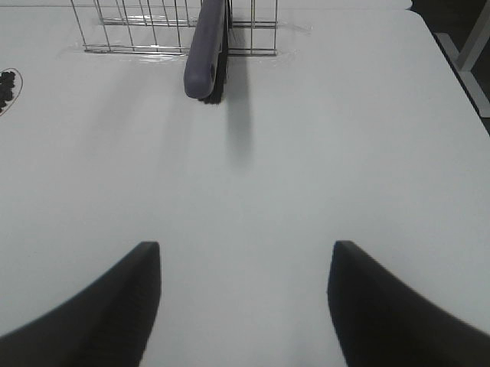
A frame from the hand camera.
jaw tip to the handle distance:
10 in.
